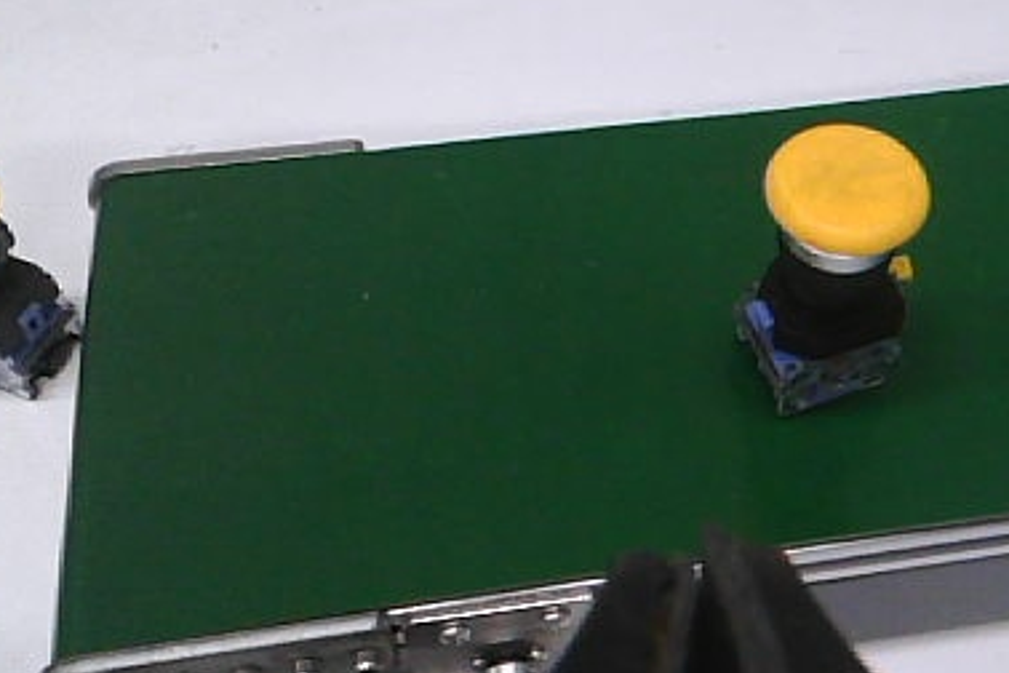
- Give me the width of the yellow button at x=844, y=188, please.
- Roughly 3.6 cm.
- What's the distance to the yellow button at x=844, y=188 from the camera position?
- Roughly 29.6 cm.
